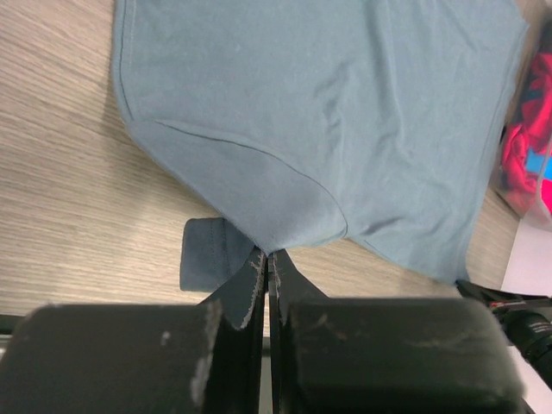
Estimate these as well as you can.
Depth-wise, which is further back, the surface at (305, 135) or the surface at (506, 194)?
Answer: The surface at (506, 194)
Depth of the surface at (211, 75) from the viewer in inches? No need to be exact. Say it as you would aloud.
Answer: Eleven inches
How far does the camera sit from the surface at (126, 246) in inches? No need to be exact. Say it as you would aloud.
Answer: Ten inches
Would you say the surface at (408, 290) is behind the surface at (336, 238), depth-wise, from the camera's view? Yes or no?
Answer: Yes
Based on this photo, what's the distance between the surface at (408, 290) and the surface at (336, 238) in inches? No need to be exact. Say it as you would aloud.
Answer: Seven inches
